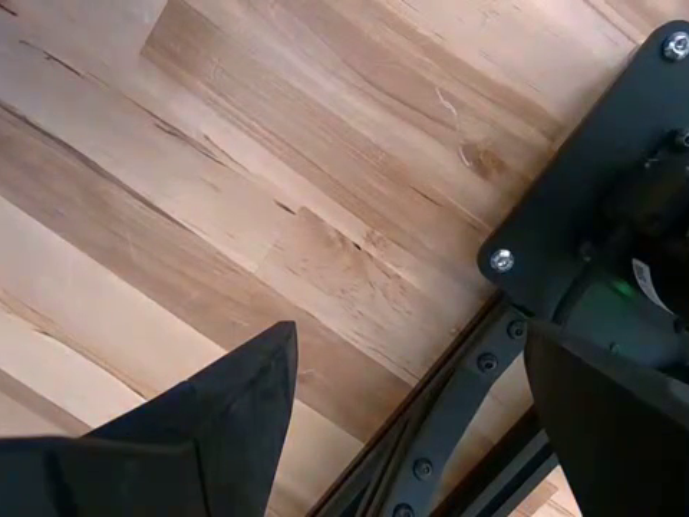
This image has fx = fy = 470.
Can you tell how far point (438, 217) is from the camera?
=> 22.3 cm
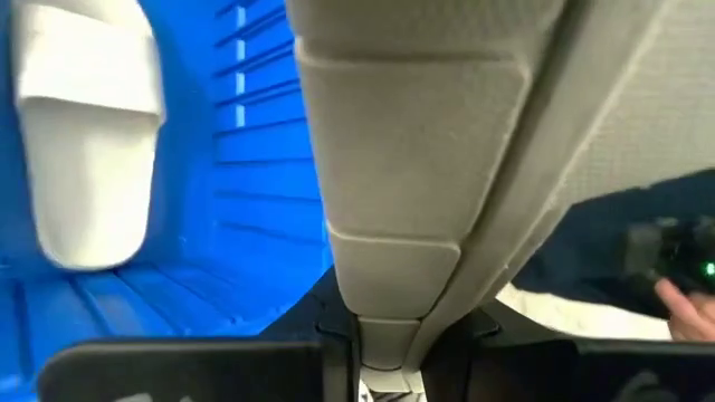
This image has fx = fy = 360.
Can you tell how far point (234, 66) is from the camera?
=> 35.1 cm
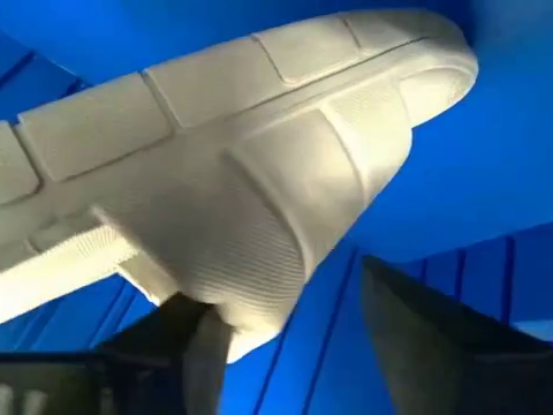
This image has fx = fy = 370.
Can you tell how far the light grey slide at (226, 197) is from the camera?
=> 8.6 cm
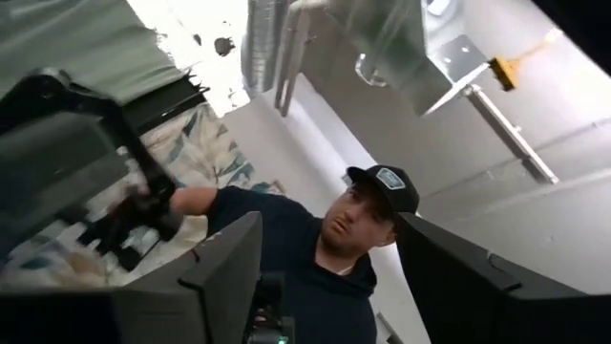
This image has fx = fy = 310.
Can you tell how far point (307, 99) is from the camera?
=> 380.0 cm
